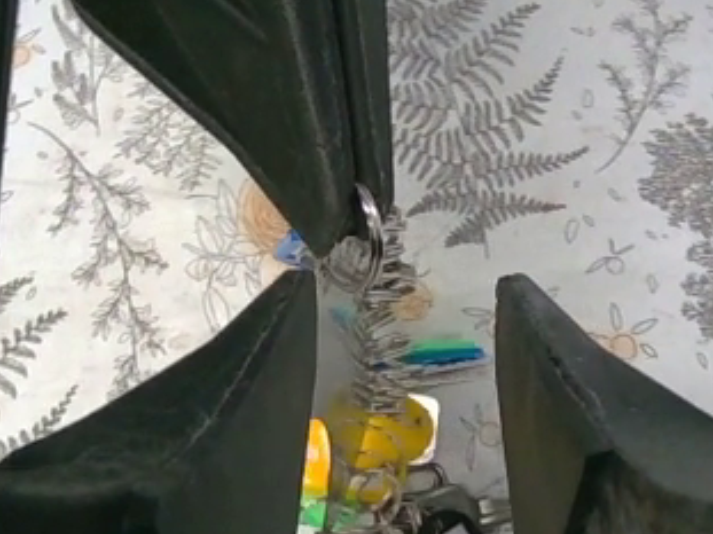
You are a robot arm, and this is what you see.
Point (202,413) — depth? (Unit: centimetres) ~9 centimetres
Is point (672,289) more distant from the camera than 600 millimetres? no
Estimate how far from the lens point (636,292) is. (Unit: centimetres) ~33 centimetres
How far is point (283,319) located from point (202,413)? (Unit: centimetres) ~3 centimetres
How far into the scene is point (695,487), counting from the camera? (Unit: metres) ~0.07 metres
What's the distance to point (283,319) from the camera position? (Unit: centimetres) ~12 centimetres
